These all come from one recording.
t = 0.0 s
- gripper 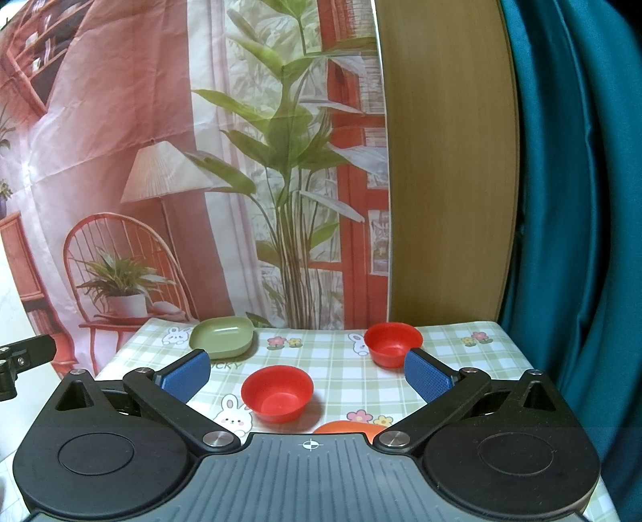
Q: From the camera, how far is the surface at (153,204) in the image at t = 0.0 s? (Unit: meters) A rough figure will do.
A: 0.61
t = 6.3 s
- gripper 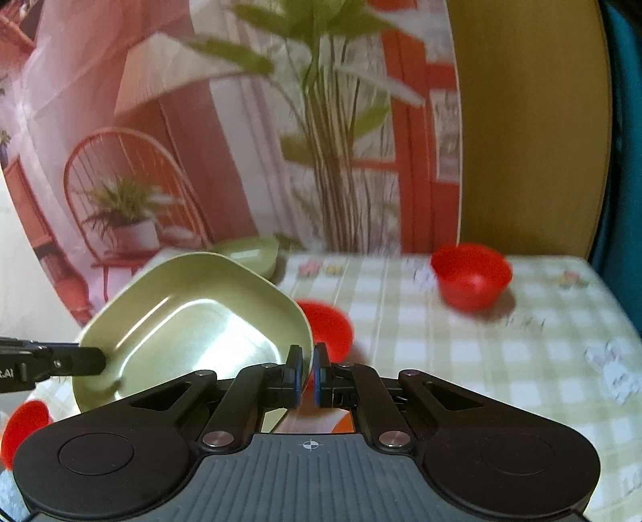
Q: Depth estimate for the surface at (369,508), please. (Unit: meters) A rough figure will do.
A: 0.04
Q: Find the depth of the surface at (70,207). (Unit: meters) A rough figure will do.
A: 0.61
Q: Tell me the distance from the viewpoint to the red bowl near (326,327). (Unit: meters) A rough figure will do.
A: 0.34
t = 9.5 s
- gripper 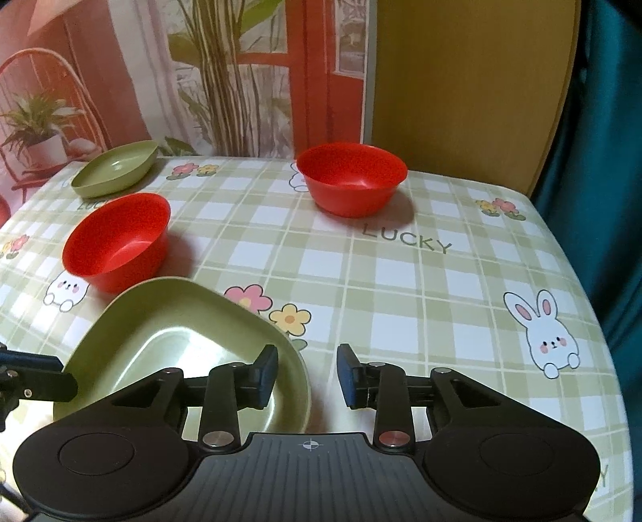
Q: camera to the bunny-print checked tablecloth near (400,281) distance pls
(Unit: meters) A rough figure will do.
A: 0.25
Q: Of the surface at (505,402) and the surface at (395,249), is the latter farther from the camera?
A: Yes
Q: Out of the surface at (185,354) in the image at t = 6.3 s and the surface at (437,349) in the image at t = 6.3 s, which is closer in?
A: surface at (185,354) in the image at t = 6.3 s
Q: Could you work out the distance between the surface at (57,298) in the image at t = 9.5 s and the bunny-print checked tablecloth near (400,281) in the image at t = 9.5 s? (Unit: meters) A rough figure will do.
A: 0.35
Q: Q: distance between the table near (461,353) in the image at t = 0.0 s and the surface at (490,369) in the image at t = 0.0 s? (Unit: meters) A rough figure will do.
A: 0.08
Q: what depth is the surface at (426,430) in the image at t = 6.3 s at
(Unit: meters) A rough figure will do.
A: 0.06
